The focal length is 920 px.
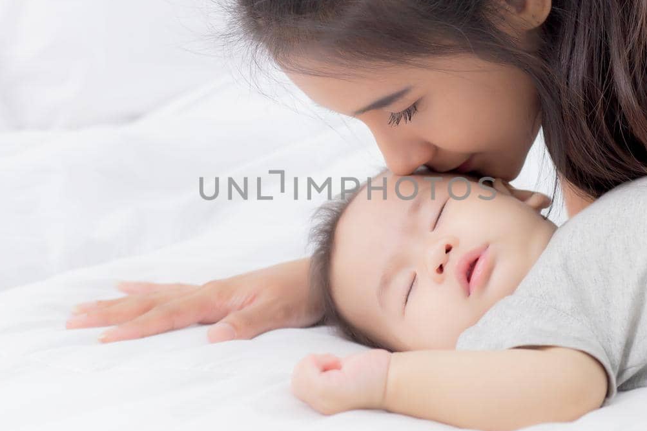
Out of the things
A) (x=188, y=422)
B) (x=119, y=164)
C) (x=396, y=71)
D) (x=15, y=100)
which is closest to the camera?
(x=188, y=422)

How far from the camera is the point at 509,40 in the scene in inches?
40.3

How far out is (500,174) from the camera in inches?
48.2

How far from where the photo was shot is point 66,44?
1.99 m

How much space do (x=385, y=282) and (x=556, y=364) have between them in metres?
0.32

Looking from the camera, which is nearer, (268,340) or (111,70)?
(268,340)

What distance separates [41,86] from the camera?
6.51ft

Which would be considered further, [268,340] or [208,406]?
[268,340]

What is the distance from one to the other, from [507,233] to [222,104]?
1063 millimetres

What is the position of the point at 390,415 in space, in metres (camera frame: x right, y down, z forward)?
(0.06, 0.18, 0.82)

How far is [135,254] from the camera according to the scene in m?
1.44

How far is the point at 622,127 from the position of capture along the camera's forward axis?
41.6 inches

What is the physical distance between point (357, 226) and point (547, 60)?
0.30m

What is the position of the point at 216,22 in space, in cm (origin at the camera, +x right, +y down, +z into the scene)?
(-25, -45, 213)

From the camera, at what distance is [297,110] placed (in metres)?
1.85

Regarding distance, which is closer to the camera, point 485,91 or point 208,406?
point 208,406

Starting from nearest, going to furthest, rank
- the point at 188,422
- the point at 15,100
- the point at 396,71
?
the point at 188,422 → the point at 396,71 → the point at 15,100

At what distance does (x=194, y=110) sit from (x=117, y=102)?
0.17 meters

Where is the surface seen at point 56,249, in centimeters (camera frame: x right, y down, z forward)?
(-40, 5, 139)

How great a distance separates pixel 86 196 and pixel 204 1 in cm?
80

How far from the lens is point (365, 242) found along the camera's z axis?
44.1 inches

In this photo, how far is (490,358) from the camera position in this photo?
2.70 ft

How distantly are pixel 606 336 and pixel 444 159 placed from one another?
362 millimetres
